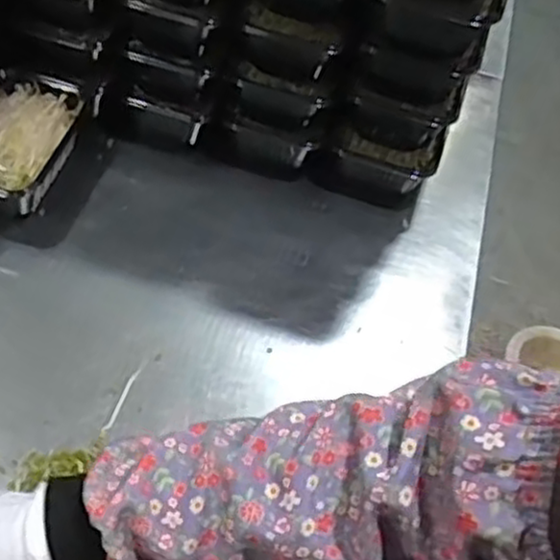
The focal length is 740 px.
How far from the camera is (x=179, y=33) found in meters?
0.762

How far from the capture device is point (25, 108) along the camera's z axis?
78.6 centimetres

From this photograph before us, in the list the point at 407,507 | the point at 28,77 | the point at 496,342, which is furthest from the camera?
the point at 496,342

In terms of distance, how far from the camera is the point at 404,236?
85.2 centimetres

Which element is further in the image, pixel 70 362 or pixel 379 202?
pixel 379 202

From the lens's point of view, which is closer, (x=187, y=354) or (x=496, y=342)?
(x=187, y=354)

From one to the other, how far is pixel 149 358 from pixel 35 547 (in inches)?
12.68

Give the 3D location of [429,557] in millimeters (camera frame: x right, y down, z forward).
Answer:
(74, 139, 378)

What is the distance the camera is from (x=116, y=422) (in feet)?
2.113

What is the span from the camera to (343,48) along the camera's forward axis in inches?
29.02

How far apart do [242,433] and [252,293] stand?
1.141 feet

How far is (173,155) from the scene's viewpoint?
2.863 feet

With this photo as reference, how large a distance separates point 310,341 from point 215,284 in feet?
0.378

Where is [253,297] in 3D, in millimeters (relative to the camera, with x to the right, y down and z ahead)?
(-29, 18, 757)

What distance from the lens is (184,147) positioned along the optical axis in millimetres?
876

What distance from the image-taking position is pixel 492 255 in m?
1.988

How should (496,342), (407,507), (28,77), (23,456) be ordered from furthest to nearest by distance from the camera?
(496,342) > (28,77) > (23,456) > (407,507)

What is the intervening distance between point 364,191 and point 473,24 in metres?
0.227

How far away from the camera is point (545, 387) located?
36.3 cm

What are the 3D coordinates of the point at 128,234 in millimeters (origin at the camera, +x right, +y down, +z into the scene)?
(-166, -49, 793)

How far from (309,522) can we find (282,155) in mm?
543

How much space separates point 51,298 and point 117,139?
0.230 metres

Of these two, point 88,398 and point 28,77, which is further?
point 28,77
